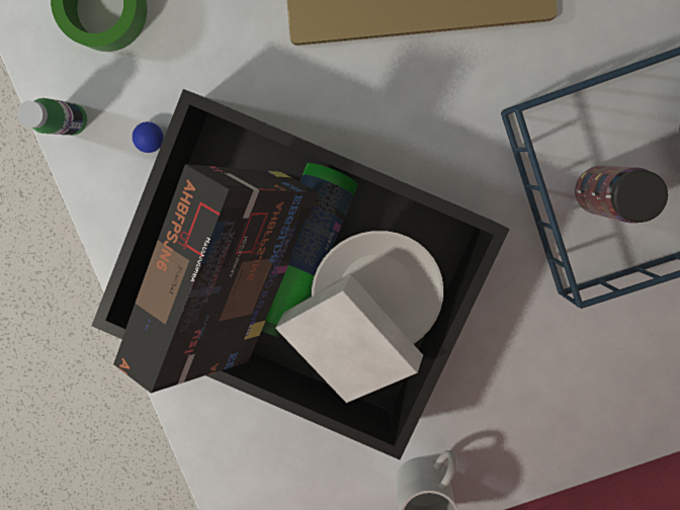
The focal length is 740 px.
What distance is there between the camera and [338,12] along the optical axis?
914 millimetres

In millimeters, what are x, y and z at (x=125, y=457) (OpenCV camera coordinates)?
(-567, 538, 1929)

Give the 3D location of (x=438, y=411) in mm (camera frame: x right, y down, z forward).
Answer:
(131, 209, 994)

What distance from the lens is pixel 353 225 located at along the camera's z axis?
95.9 centimetres

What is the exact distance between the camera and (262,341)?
0.982 meters

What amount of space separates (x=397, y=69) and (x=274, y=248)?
11.77 inches

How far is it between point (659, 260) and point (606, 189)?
181 millimetres

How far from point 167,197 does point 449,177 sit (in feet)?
1.178

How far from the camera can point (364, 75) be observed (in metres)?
0.936

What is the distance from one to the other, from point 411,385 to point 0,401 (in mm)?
1415

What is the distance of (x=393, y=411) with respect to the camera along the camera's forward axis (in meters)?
0.972

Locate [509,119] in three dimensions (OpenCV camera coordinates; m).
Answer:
(0.211, -0.168, 0.933)

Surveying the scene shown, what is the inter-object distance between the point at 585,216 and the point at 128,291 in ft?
1.927

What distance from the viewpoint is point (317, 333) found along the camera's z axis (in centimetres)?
83.4

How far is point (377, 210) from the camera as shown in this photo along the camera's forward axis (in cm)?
95.6

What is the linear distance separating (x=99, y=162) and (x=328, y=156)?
0.329 m

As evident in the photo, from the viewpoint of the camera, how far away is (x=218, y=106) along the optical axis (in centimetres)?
82.6

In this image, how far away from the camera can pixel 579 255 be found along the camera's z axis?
962mm
